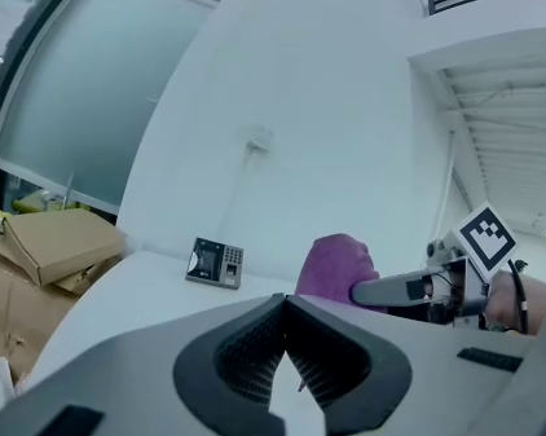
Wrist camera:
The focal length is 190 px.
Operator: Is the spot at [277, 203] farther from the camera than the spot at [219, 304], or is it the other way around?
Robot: The spot at [277, 203]
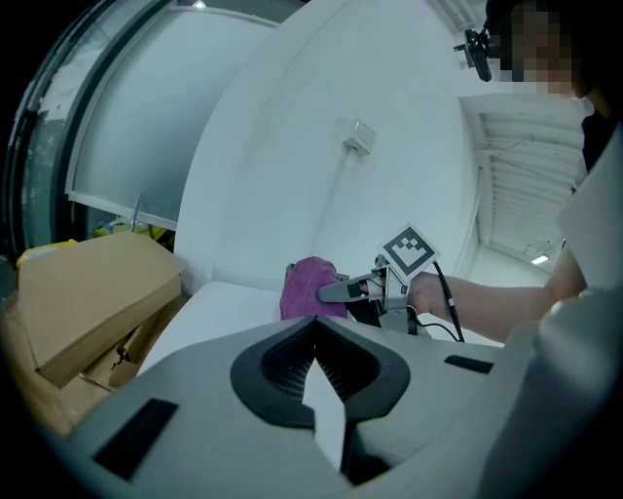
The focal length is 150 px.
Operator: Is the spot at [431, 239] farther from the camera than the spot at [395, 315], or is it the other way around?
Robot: The spot at [431, 239]
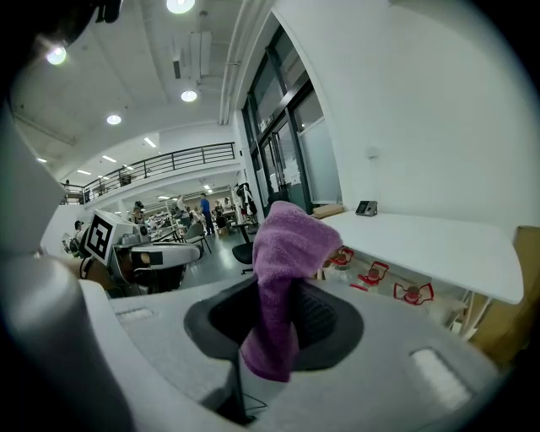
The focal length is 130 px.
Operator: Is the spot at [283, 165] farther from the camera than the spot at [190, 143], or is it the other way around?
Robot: The spot at [190, 143]
